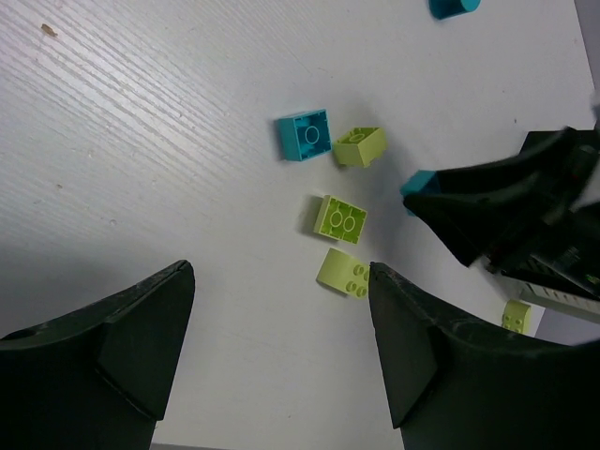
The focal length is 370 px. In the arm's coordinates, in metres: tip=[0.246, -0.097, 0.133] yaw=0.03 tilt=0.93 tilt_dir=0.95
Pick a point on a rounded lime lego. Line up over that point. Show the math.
Rounded lime lego: pixel (342, 272)
Spot straight below the gripper: (169, 226)
Offset right in the image: about 0.143 m
Offset up in the image: about -0.055 m
Image right, in the arm's axes = (cos(yaw), sin(yaw)) = (cos(0.03), sin(0.03)) = (1.000, 0.030)
Image up, in the arm's axes = (-sin(yaw), cos(yaw)) = (-0.030, 1.000)
Move = offset right * image right + offset up * image up = 0.143 * (1.000, 0.030) + (-0.055) * (-0.030, 1.000) = (0.145, -0.051) m
New position = tip + move = (0.246, -0.097) + (0.145, -0.051) = (0.391, -0.148) m
Distance to move = sqrt(0.145^2 + (-0.051)^2) = 0.154 m
Lined up before the move (within 0.02 m)? 0.154 >= 0.02, so no
